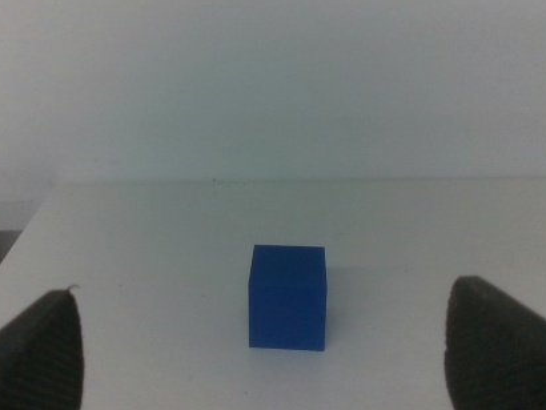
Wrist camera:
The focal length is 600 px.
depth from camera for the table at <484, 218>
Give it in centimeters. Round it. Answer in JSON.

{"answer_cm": 56}

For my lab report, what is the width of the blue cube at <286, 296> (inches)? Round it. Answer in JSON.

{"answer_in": 2}

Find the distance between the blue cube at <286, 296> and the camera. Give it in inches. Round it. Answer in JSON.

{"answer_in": 15}

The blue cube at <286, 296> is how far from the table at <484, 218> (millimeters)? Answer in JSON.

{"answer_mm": 269}

